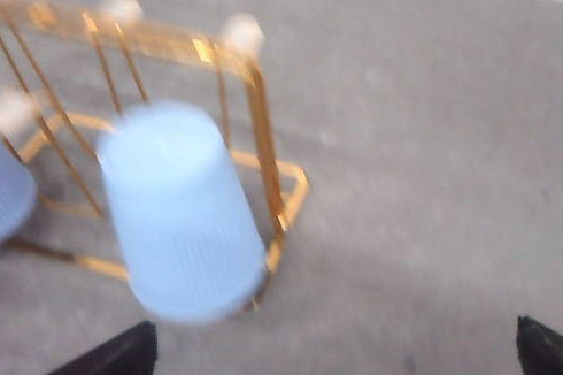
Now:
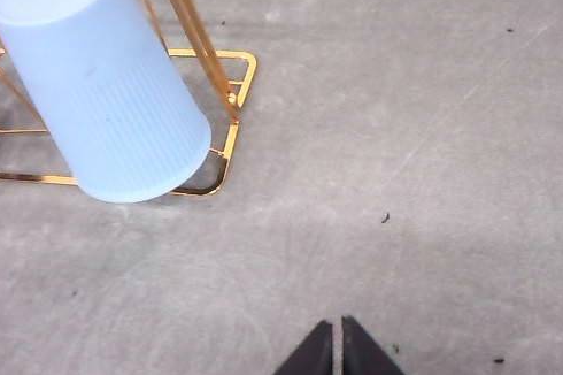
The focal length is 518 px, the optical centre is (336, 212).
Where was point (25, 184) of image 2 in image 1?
[66, 264]
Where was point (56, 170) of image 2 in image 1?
[100, 254]
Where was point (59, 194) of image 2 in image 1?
[98, 281]
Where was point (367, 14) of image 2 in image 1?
[414, 151]
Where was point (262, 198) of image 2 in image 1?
[295, 322]
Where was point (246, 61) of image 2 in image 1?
[296, 176]
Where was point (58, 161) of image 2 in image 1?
[103, 247]
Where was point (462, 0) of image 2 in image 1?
[503, 156]
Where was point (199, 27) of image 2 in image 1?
[273, 165]
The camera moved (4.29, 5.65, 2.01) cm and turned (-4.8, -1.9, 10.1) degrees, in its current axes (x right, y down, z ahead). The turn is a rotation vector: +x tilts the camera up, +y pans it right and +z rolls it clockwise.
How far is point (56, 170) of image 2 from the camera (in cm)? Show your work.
Match in image 1: (100, 254)
Lens distortion: small
Without the rotation = (100, 254) rotated by (4.8, 1.9, -10.1) degrees = (129, 249)
Shift in y = 249 − 170 = 79 px
Pixels from centre = 249 − 212 = 37 px
Depth = (focal length × move down − pixels from centre × move ahead) ÷ shift = (518 × 5.65 − 37 × 2.01) ÷ 79 = (2926.7 − 74.37) ÷ 79 = 2852.33 ÷ 79 = 36.1 cm
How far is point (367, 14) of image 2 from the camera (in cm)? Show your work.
Match in image 1: (414, 151)
Lens distortion: small
Without the rotation = (414, 151) rotated by (4.8, 1.9, -10.1) degrees = (417, 92)
Shift in y = 92 − 14 = 78 px
Pixels from centre = 92 − 212 = -120 px
Depth = (focal length × move down − pixels from centre × move ahead) ÷ shift = (518 × 5.65 − (-120) × 2.01) ÷ 78 = (2926.7 − (-241.2)) ÷ 78 = 3167.9 ÷ 78 = 40.6 cm
